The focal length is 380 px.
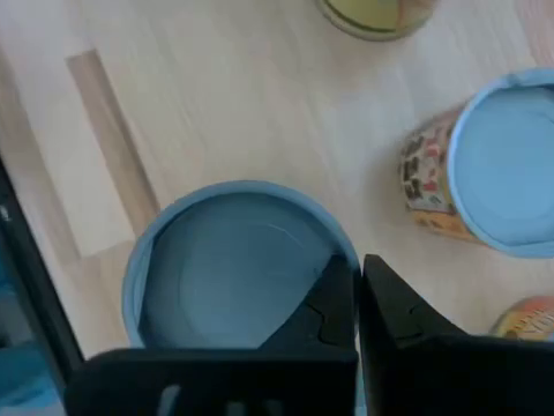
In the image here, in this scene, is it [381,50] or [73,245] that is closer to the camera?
[381,50]

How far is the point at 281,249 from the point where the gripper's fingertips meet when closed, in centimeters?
2.1

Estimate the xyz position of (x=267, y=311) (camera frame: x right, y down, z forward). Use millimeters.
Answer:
(-3, 32, 117)

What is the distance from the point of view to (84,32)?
226 millimetres

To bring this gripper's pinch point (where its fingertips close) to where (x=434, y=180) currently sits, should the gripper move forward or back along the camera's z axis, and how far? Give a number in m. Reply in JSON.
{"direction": "forward", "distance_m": 0.029}

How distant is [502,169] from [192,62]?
0.468 ft

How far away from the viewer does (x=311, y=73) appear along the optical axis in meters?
0.180

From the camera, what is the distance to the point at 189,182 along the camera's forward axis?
18.1 cm

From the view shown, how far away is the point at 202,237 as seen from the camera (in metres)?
0.116

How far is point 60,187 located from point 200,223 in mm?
154

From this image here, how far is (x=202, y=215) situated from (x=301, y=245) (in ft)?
0.103

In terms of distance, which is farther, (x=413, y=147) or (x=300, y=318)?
(x=413, y=147)

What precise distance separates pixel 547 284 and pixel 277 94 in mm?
168

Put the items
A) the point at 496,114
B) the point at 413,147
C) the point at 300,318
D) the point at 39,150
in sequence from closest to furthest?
the point at 300,318
the point at 496,114
the point at 413,147
the point at 39,150

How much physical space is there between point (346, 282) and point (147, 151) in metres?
0.131

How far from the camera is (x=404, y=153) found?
17.5cm

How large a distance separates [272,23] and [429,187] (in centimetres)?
10.7

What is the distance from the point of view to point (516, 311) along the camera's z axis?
176 millimetres

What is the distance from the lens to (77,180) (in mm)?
229

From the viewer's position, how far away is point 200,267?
0.384 feet

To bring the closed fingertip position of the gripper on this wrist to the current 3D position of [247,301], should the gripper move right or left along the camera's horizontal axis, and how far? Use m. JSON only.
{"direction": "left", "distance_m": 0.029}

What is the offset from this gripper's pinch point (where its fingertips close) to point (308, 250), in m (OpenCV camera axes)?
(-0.010, -0.006, 0.007)

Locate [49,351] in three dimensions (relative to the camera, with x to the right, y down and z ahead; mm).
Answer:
(-135, 85, 232)

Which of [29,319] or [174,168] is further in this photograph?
[29,319]

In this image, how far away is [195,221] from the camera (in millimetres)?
116

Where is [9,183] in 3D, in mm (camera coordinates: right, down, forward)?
(-155, -14, 230)

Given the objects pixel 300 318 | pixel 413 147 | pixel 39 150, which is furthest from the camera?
pixel 39 150
